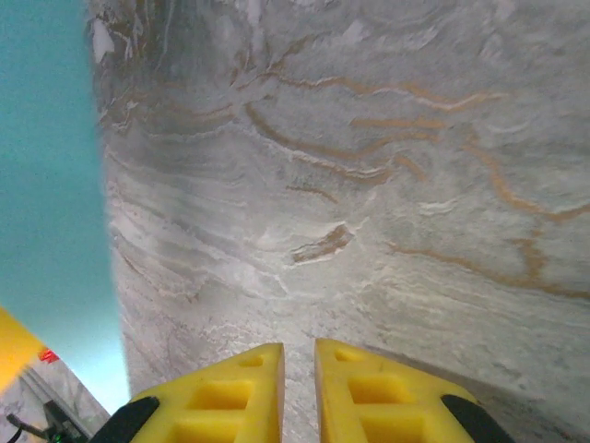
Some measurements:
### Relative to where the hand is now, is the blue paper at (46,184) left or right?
My answer: left.

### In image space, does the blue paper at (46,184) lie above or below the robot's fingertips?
The blue paper at (46,184) appears above the robot's fingertips in the picture.

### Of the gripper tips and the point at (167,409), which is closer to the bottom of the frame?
The point at (167,409) is nearer the bottom of the frame than the gripper tips.

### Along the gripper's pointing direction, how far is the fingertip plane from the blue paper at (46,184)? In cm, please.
That'd be 2.0 centimeters.

